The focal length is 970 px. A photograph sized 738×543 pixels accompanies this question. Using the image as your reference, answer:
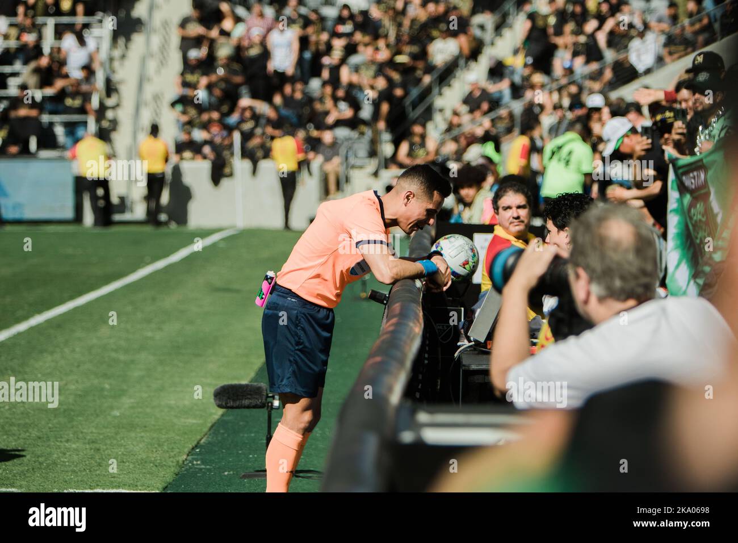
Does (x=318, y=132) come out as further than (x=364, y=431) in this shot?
Yes

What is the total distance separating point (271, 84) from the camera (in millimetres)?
24016

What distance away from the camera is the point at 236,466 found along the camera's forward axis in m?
6.58

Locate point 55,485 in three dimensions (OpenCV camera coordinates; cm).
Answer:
(-195, 133, 605)

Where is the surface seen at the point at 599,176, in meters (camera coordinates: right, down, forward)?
(2.19, -0.90, 9.26)

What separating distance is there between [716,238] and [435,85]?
741 inches

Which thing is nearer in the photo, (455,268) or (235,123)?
(455,268)

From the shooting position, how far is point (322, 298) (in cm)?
530

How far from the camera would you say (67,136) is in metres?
24.4

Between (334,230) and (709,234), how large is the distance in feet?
7.86

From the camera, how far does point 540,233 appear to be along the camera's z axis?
8453mm

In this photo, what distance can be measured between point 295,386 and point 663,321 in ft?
9.37

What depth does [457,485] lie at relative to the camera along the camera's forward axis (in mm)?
2475

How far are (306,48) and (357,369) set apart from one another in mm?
16695

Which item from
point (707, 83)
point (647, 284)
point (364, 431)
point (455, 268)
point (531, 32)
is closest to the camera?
point (364, 431)

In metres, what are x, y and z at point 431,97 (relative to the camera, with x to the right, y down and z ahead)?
(1.56, -4.33, 24.20)

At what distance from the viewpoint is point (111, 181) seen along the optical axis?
2297cm

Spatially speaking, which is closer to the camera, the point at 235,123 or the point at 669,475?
the point at 669,475

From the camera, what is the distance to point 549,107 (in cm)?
1662

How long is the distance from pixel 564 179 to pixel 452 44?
600 inches

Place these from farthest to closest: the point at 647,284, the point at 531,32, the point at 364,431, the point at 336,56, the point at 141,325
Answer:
the point at 336,56, the point at 531,32, the point at 141,325, the point at 647,284, the point at 364,431

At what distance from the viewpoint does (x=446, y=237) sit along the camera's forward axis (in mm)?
5539

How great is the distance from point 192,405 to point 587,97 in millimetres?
6945
